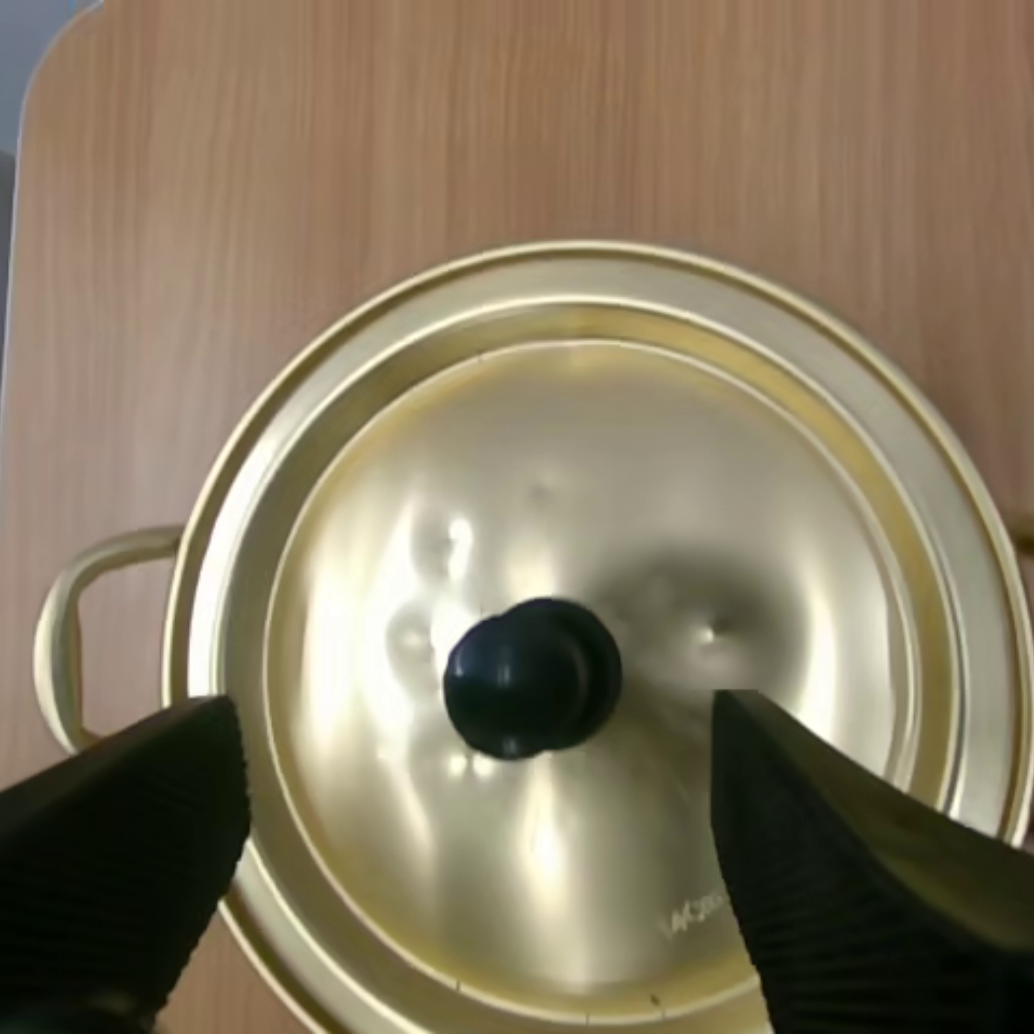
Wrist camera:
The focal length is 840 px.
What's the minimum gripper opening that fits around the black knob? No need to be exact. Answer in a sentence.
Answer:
Side to side, the width of the black knob is about 32 millimetres.
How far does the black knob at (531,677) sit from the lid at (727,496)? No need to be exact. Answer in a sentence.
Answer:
distance from the lid to the black knob is roughly 52 millimetres
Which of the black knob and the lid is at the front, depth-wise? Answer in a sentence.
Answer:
Of the black knob and the lid, the shallower in depth is the black knob.
